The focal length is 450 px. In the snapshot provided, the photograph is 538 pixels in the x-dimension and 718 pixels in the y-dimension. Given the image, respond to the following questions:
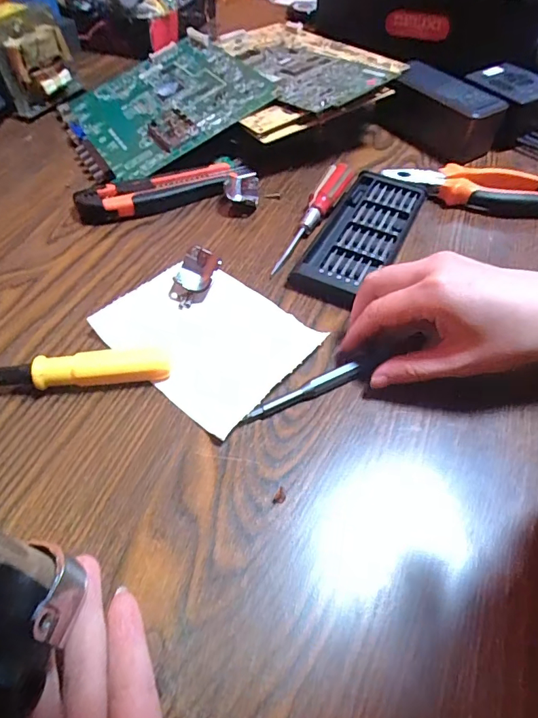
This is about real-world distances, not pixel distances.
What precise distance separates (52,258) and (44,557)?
0.882ft

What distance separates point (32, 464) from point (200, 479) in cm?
9.6

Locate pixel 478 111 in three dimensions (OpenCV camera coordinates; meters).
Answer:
(0.201, -0.237, 0.432)

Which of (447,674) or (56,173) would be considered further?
(56,173)

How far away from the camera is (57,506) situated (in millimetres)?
238

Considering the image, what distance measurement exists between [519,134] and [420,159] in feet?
0.378

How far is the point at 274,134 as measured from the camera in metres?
0.410

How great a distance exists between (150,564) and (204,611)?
35 millimetres

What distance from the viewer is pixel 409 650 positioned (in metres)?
0.204

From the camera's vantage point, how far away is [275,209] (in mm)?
412

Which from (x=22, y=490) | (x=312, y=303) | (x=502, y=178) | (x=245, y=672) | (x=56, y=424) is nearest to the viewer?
(x=245, y=672)

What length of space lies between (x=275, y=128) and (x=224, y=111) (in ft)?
0.198

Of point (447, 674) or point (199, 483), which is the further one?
point (199, 483)

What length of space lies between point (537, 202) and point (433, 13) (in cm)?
33.5

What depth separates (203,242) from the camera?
0.378 meters

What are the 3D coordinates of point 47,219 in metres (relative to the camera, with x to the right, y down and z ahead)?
(-0.188, -0.119, 0.383)

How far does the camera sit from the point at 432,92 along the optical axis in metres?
0.457

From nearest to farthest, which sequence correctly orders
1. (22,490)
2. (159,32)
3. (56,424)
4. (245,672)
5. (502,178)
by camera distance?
(245,672)
(22,490)
(56,424)
(502,178)
(159,32)

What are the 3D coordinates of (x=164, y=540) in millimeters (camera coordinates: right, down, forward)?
(-53, 92, 228)

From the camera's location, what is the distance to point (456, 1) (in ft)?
1.791

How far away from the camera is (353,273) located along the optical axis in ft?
1.114

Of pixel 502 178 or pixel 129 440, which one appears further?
pixel 502 178

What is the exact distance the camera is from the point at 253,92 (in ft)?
1.456
